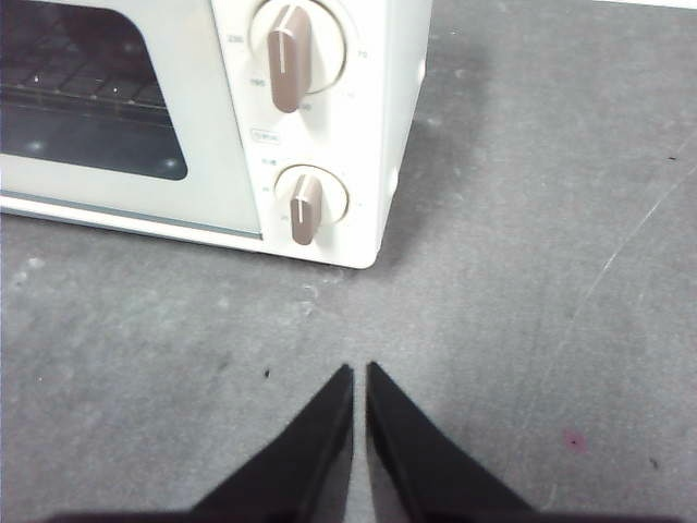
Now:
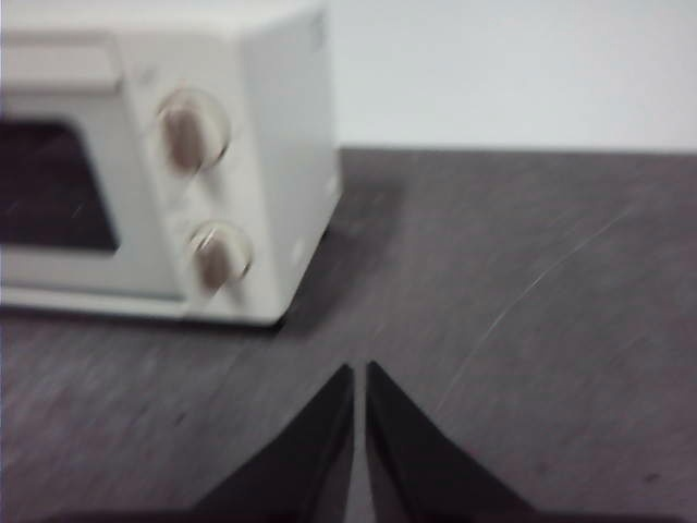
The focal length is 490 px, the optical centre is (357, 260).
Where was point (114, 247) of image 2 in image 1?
[182, 175]
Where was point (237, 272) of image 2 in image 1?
[329, 222]
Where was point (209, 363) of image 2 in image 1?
[288, 304]
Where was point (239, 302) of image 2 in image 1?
[325, 246]
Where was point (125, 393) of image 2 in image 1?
[203, 338]
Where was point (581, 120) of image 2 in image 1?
out of view
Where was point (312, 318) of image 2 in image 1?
[395, 250]
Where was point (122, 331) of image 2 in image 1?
[185, 254]
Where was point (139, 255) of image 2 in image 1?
[209, 189]
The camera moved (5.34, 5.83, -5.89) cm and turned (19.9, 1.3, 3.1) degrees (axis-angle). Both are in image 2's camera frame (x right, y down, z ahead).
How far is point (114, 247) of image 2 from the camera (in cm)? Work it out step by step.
Same point in image 1: (182, 175)
Lens distortion: small
Corrected for the turn = (182, 175) rotated by (-19.9, -1.3, -3.1) degrees = (169, 357)
Disparity in y = 357 − 247 = 110 px
Pixels from centre = 357 − 260 = 97 px
Depth = (focal length × move down − pixels from centre × move ahead) ÷ disparity = (490 × 5.83 − 97 × (-5.89)) ÷ 110 = (2856.7 − (-571.33)) ÷ 110 = 3428.03 ÷ 110 = 31.2 cm
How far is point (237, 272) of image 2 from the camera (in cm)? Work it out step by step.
Same point in image 1: (329, 222)
Lens distortion: small
Corrected for the turn = (329, 222) rotated by (-19.9, -1.3, -3.1) degrees = (319, 398)
Disparity in y = 398 − 272 = 126 px
Pixels from centre = 398 − 260 = 138 px
Depth = (focal length × move down − pixels from centre × move ahead) ÷ disparity = (490 × 5.83 − 138 × (-5.89)) ÷ 126 = (2856.7 − (-812.82)) ÷ 126 = 3669.52 ÷ 126 = 29.1 cm
